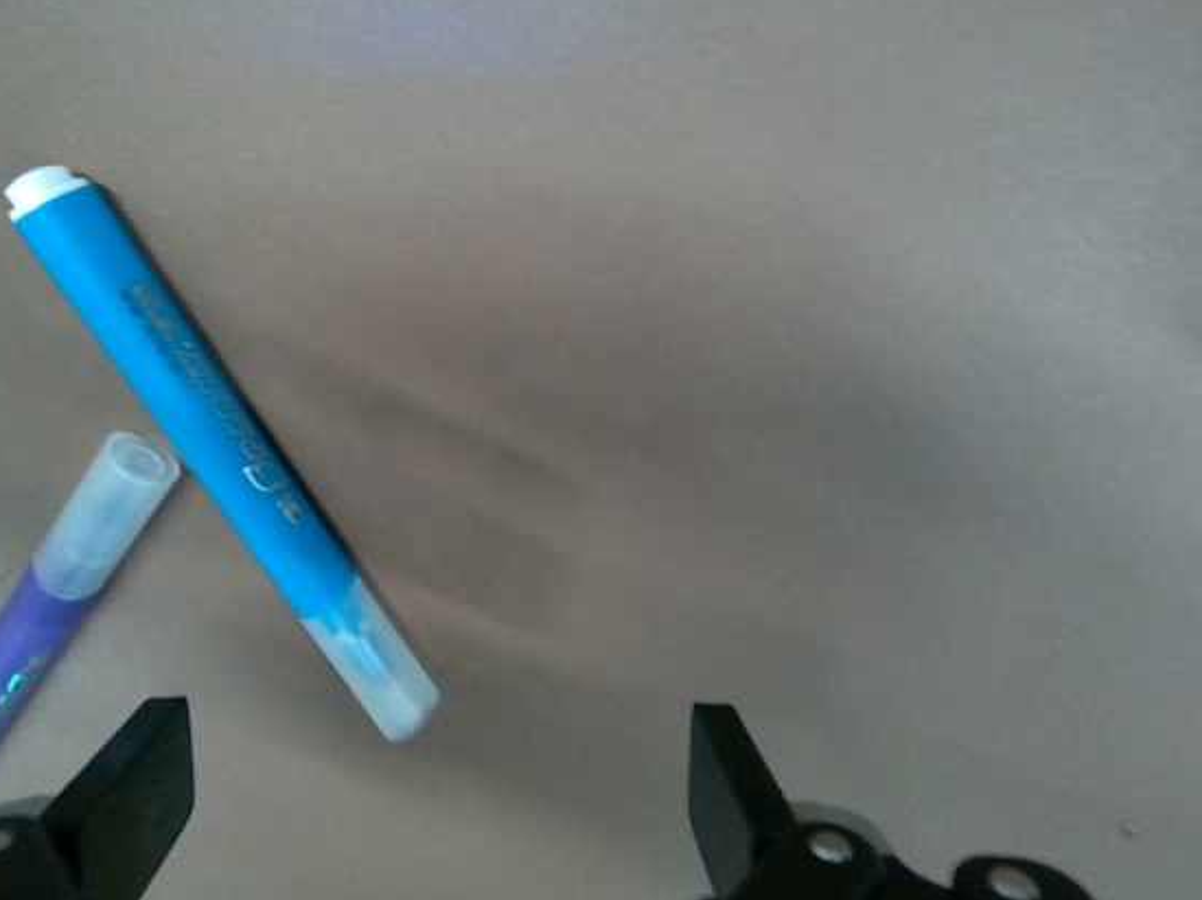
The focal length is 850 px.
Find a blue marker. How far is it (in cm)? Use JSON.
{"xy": [66, 220], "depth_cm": 14.4}
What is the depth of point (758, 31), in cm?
14.0
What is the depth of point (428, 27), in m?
0.142
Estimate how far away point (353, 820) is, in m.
0.207
